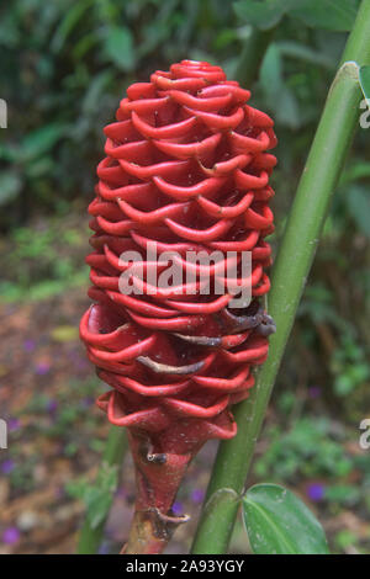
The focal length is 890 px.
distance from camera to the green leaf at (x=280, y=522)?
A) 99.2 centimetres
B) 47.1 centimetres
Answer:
B) 47.1 centimetres
